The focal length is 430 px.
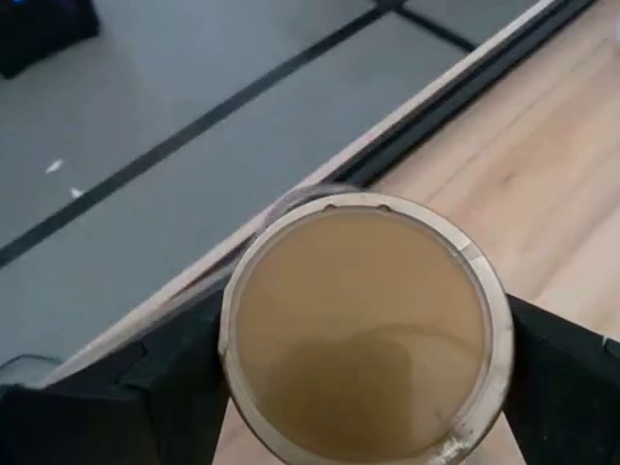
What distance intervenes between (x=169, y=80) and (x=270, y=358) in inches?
70.41

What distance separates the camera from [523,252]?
0.271 m

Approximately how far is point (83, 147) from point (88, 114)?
0.546 ft

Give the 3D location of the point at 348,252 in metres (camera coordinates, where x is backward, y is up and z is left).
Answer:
(-0.093, -0.004, -0.008)

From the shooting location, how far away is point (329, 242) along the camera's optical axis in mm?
93

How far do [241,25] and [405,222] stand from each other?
1953 millimetres

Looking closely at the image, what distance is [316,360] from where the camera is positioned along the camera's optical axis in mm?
87

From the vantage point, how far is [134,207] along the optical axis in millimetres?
1387

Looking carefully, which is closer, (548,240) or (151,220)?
(548,240)

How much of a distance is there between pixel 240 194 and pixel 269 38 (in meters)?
0.778

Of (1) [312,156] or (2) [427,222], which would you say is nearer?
(2) [427,222]

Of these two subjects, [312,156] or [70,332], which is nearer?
[70,332]

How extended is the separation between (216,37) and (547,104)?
1717 mm

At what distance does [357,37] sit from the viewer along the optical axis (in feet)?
5.596

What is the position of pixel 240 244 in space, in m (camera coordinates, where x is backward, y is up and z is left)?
(-0.278, -0.008, 0.045)

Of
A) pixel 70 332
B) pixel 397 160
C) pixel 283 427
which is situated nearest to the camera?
pixel 283 427

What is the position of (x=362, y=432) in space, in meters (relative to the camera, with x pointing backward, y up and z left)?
(-0.083, -0.040, -0.010)

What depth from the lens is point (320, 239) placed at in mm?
93

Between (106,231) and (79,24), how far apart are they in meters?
1.044

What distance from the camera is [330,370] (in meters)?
0.087

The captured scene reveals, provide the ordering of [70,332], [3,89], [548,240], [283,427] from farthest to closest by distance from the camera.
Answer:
[3,89] > [70,332] > [548,240] > [283,427]

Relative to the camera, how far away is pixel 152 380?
63 mm

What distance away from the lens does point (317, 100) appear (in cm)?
155.0
